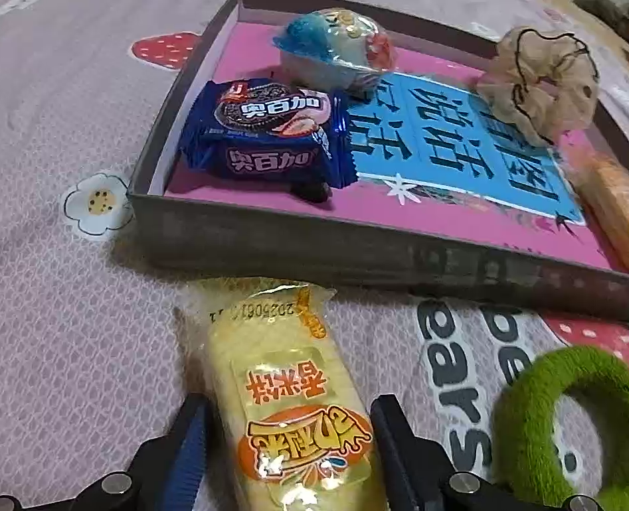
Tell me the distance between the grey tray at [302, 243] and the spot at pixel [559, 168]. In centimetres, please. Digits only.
20.4
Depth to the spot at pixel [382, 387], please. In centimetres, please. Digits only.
13.3
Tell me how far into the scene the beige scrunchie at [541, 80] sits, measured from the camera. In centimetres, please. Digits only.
23.8
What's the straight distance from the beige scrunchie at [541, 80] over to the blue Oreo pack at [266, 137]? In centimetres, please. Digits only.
21.0
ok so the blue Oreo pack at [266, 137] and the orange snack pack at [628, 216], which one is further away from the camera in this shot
orange snack pack
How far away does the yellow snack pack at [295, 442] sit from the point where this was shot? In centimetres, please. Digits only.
9.5
